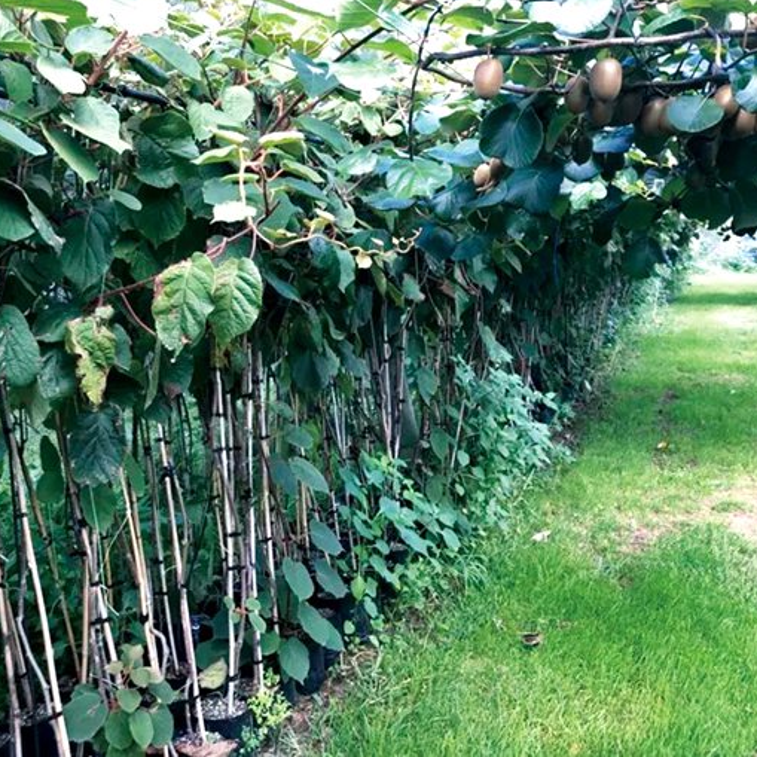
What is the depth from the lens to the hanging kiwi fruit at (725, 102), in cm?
136.9
